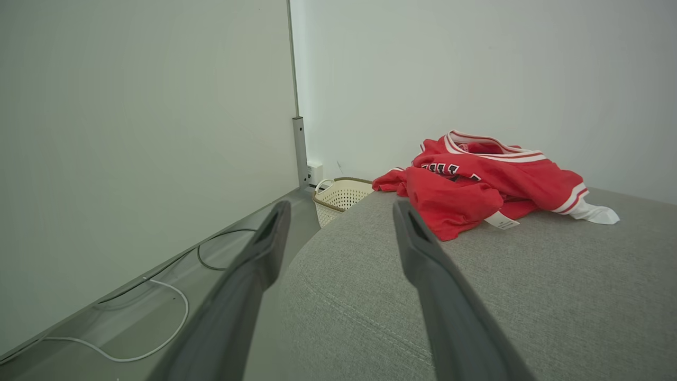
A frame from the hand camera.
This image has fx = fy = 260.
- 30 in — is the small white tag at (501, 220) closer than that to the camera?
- Yep.
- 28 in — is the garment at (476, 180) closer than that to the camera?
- Yep.
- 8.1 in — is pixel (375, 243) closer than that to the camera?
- Nope.
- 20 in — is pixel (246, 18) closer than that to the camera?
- Nope.
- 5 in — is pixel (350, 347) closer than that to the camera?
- Nope.
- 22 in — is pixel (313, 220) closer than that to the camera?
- Nope.
